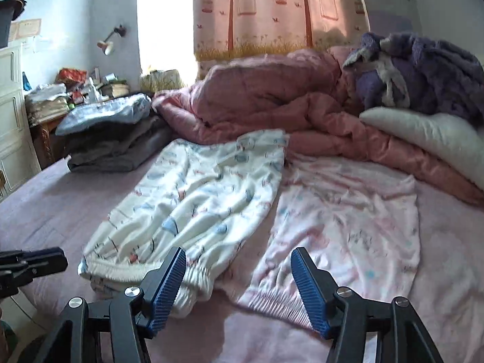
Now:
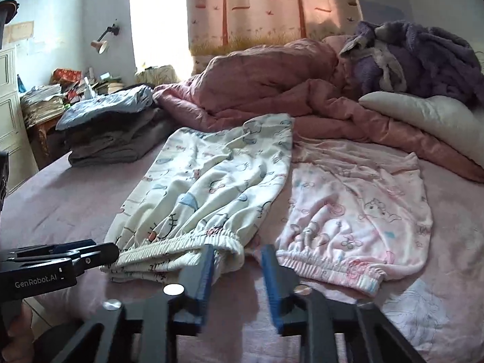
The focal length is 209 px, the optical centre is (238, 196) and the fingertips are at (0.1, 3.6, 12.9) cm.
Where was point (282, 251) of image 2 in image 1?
[252, 287]
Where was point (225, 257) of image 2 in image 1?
[194, 292]
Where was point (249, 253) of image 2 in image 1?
[220, 288]
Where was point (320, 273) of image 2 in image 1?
[287, 313]
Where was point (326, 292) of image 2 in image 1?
[290, 331]
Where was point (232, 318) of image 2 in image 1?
[198, 347]
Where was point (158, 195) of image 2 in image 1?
[145, 215]
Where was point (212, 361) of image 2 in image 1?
out of view
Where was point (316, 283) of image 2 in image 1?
[282, 323]
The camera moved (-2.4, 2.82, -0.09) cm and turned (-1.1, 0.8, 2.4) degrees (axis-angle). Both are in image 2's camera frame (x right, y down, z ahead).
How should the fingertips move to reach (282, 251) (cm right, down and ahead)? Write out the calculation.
In image 1: (252, 287)
Lens distortion: too large to triangulate
Depth by eye ≈ 17.1 cm
Right of the camera ≈ 3.7 cm
Down from the camera ≈ 4.7 cm
From the fingertips = (right, down, depth) − fingertips = (3.7, 4.7, 17.1) − (0.1, 3.6, 12.9) = (3.6, 1.1, 4.2) cm
Between the fingers? no
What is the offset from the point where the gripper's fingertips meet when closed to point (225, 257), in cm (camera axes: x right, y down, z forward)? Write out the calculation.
In image 1: (194, 292)
Lens distortion: too large to triangulate
Depth by eye ≈ 15.6 cm
Right of the camera = (x − centre x) × depth / focal length = (225 − 238) × 15.6 / 209 = -1.0 cm
Down from the camera = (y − centre y) × depth / focal length = (257 − 196) × 15.6 / 209 = 4.6 cm
From the fingertips = (right, down, depth) − fingertips = (-1.0, 4.6, 15.6) − (0.1, 3.6, 12.9) = (-1.1, 1.0, 2.7) cm
Between the fingers? no
